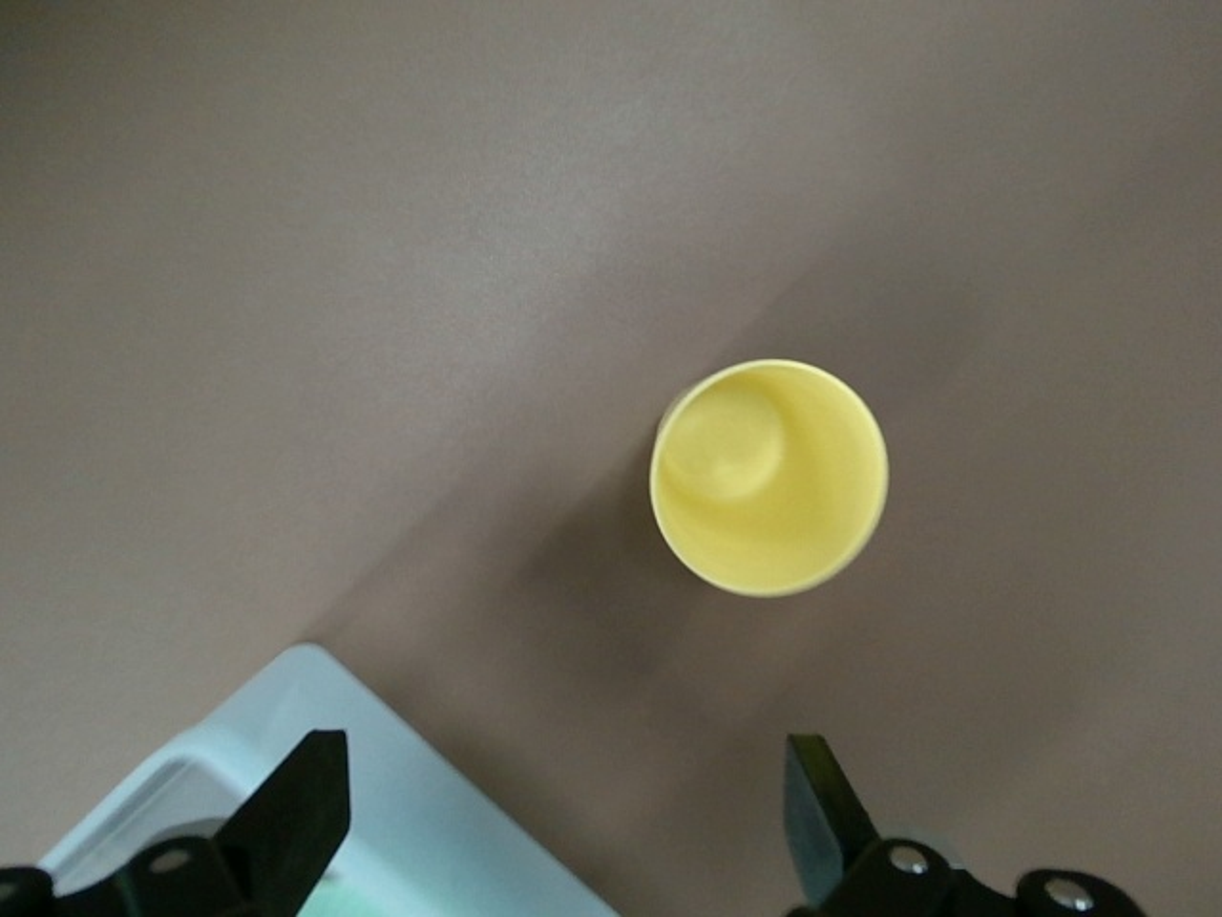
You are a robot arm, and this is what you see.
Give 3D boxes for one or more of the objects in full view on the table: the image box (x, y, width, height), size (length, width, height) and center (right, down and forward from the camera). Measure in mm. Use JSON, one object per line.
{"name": "yellow cup", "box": [649, 359, 239, 237], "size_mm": [79, 65, 81], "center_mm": [54, 6, 282]}

